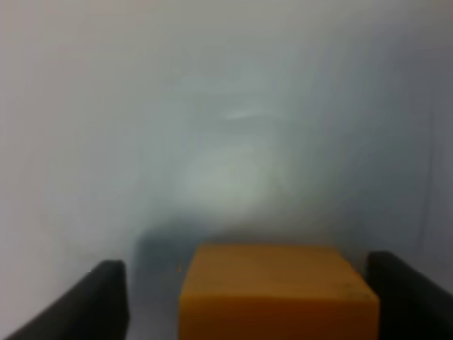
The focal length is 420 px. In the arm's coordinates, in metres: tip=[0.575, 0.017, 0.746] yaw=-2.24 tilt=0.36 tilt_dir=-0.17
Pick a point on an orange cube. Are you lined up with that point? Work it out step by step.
Orange cube: pixel (276, 293)
Where the gripper would land: (241, 282)
Offset right in the picture ≈ 0.011 m
Offset up in the picture ≈ 0.009 m, ignoring height (the point only appears below the landing spot because of the viewpoint)
Picture right, in the arm's axes = (cos(yaw), sin(yaw)) = (cos(-2.24), sin(-2.24)) = (-0.620, -0.784)
Picture up, in the arm's axes = (-sin(yaw), cos(yaw)) = (0.784, -0.620)
Move = offset right × picture right + offset up × picture up = 0.011 × (-0.620, -0.784) + 0.009 × (0.784, -0.620) = (0.000, -0.014) m
Goal = tip + move = (0.575, 0.017) + (0.000, -0.014) = (0.575, 0.003) m
Distance to move = √(0.000² + (-0.014)²) = 0.014 m
Lined up (within 0.02 m)? 0.014 < 0.02, so yes
